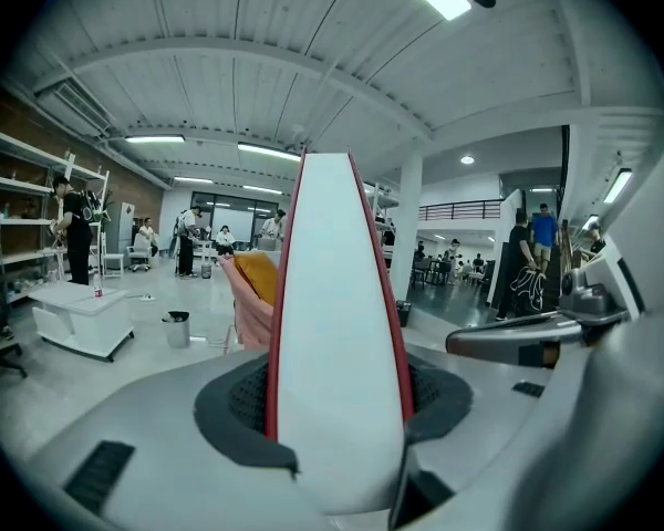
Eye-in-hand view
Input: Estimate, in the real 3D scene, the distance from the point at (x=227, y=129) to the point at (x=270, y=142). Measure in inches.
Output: about 33.4 in
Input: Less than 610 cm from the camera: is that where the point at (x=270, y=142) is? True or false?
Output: true
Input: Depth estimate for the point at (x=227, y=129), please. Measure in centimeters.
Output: about 221.4 cm
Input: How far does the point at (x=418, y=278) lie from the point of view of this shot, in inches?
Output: about 165.1 in
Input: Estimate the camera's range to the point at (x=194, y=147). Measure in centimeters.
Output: about 261.8 cm
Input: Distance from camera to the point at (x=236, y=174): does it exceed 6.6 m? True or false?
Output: false
